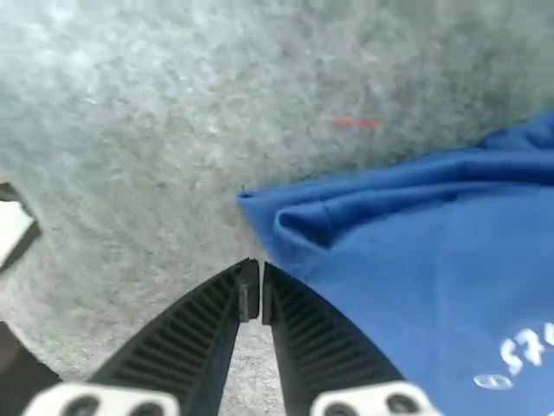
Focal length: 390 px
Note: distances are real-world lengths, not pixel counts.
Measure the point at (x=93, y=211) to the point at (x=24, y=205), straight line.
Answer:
3.1 cm
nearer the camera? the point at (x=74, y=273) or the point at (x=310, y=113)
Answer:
the point at (x=310, y=113)
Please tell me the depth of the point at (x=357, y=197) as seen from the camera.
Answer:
11.5 cm
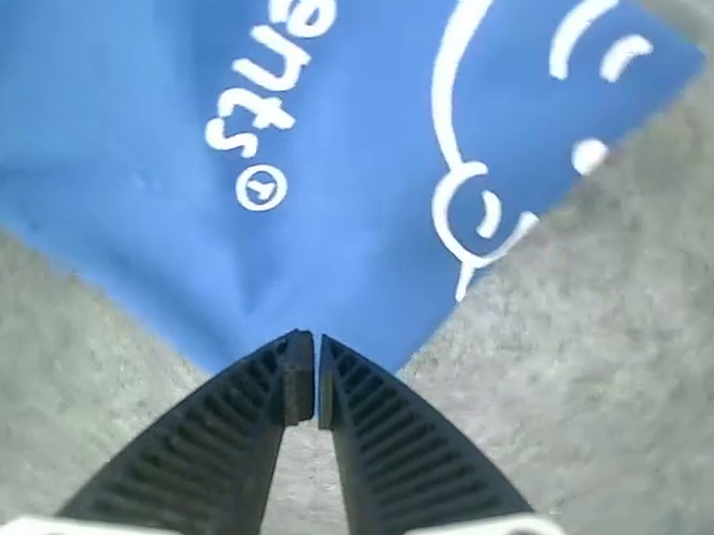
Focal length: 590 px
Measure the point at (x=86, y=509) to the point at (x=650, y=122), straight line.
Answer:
16.9 cm
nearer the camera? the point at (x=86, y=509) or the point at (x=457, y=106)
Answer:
the point at (x=86, y=509)
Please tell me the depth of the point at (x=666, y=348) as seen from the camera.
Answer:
20.4 cm
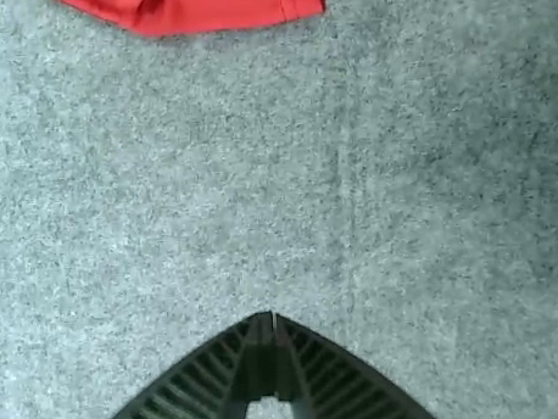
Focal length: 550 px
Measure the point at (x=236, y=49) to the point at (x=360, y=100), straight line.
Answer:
6.2 cm
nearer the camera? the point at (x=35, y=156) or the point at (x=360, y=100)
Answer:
the point at (x=360, y=100)
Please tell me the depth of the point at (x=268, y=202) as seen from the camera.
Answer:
25.3 cm
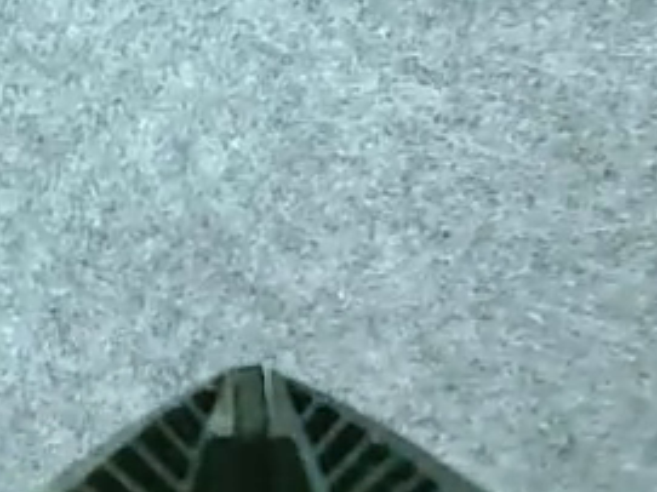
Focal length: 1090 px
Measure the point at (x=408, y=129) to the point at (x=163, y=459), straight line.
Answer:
13.7 cm
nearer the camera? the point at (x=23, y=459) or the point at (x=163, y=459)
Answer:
the point at (x=163, y=459)
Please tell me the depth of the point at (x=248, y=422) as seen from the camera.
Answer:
12.2 cm
